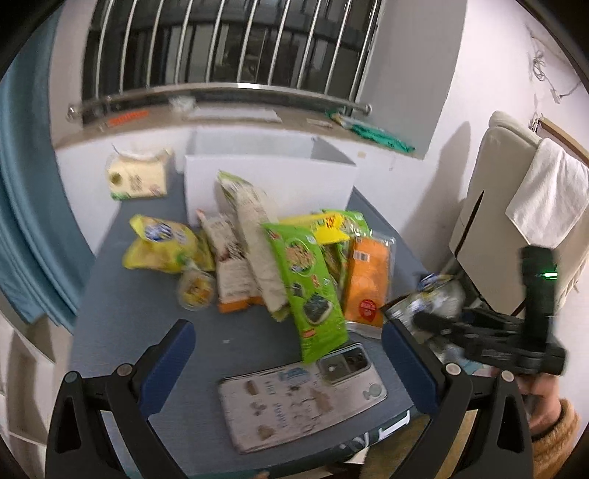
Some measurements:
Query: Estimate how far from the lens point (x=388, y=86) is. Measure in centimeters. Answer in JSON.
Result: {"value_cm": 71.9}
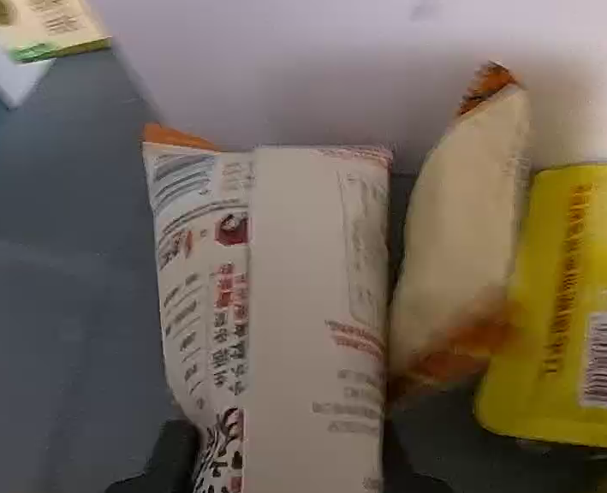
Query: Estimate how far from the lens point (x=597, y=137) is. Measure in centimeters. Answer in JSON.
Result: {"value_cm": 13.2}
